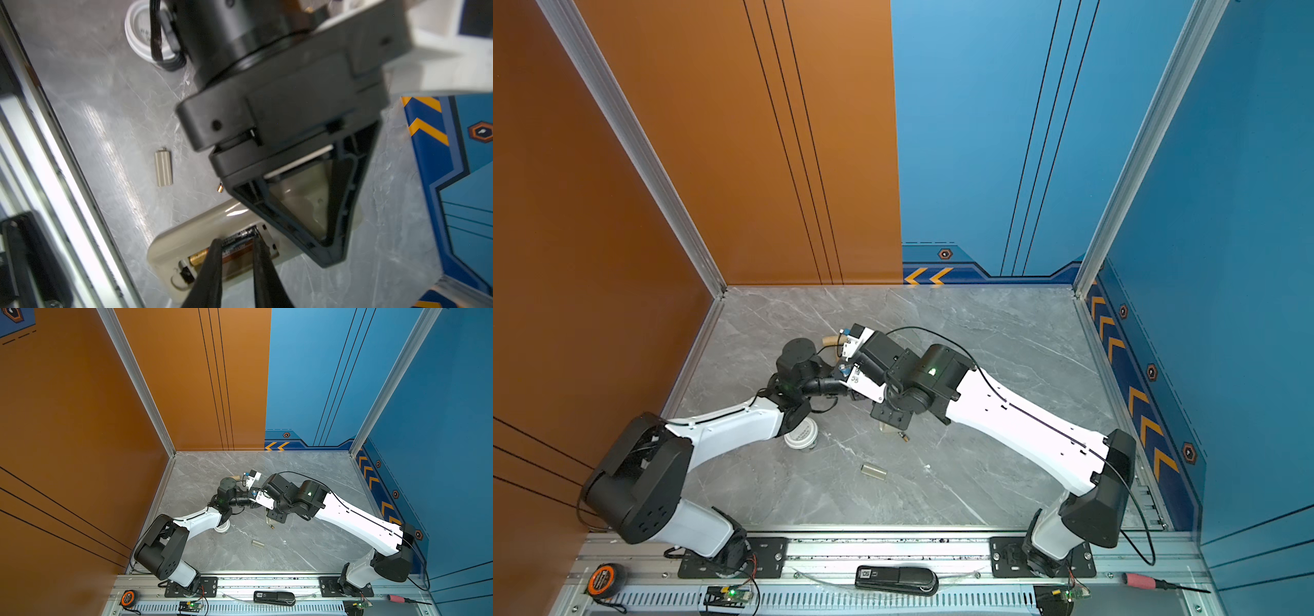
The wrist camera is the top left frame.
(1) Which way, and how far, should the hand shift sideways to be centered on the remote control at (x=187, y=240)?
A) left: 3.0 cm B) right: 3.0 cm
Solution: A
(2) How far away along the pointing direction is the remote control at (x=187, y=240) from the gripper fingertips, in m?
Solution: 0.007 m
